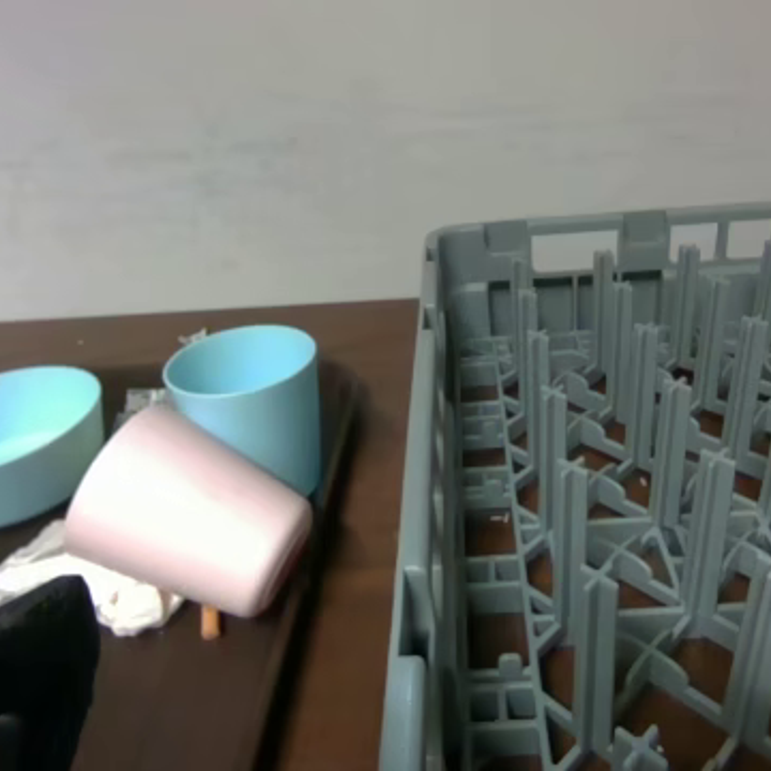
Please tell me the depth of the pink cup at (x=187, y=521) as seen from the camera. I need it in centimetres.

28.8

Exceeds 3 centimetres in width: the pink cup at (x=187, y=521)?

yes

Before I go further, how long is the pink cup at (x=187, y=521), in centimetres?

9.0

